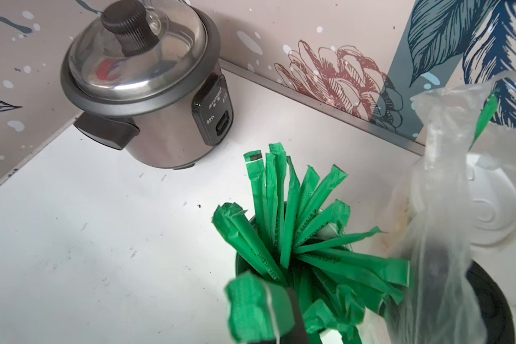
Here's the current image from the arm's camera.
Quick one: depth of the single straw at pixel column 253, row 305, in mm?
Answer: Close to 78 mm.
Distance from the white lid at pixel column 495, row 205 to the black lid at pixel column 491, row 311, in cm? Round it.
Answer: 8 cm or so.
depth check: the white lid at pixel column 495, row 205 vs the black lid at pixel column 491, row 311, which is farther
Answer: The white lid, it's more distant.
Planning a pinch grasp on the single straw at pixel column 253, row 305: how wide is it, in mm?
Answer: 19 mm
